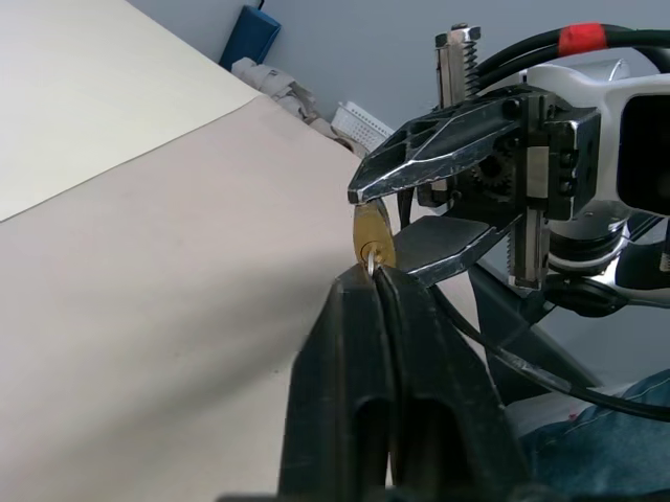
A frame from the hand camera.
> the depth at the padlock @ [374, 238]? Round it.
10 cm.
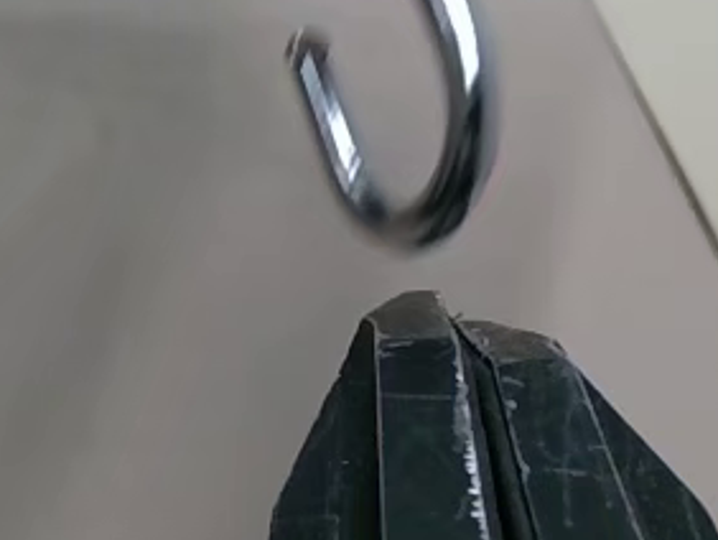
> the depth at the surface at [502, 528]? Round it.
7 cm.
